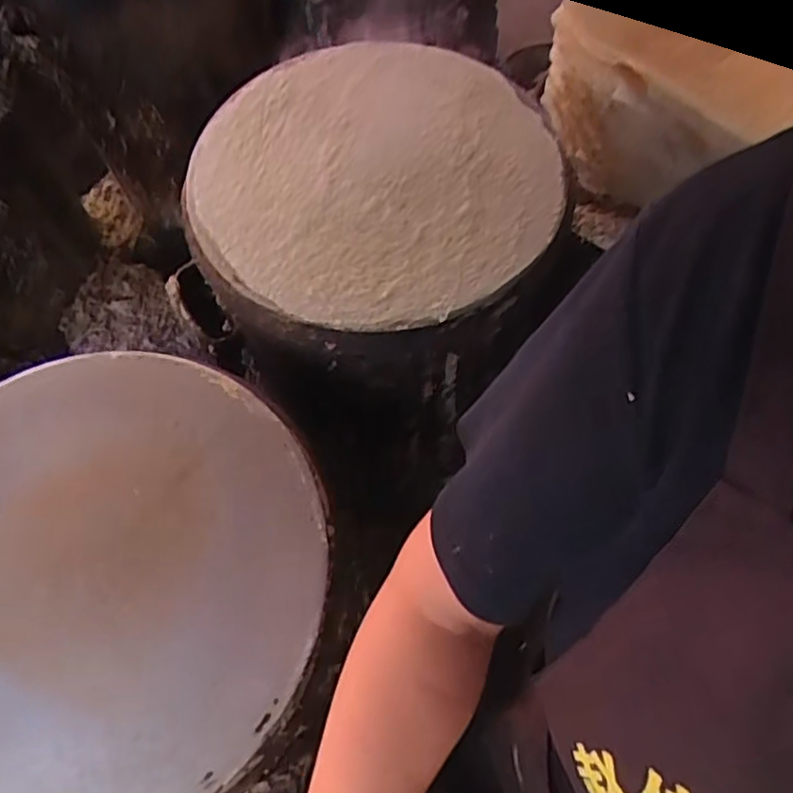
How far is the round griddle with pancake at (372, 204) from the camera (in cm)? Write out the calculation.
Endpoints: (182, 192), (565, 190)
True size: about 38.7 cm
Size in pixels = sqrt((565 - 182)^2 + (192 - 190)^2) = 383 px
Focal length: about 660 px
Depth = focal length * true size / size in pixels = 660 * 38.7 / 383 = 66.7 cm
